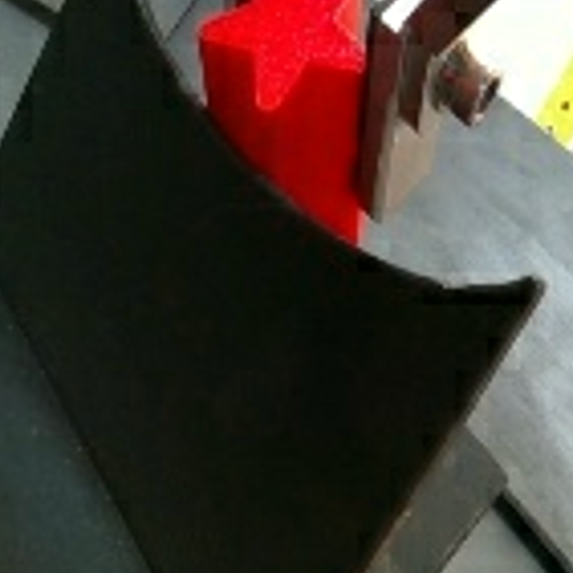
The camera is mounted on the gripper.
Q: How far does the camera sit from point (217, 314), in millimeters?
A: ~121 mm
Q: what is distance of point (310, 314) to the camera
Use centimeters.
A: ~11.1 cm
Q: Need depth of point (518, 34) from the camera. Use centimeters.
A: ~54.9 cm
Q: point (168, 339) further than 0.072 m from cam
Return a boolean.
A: true
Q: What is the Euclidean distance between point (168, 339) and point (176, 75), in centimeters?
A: ~4.2 cm
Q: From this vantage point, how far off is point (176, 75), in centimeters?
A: ~13.2 cm
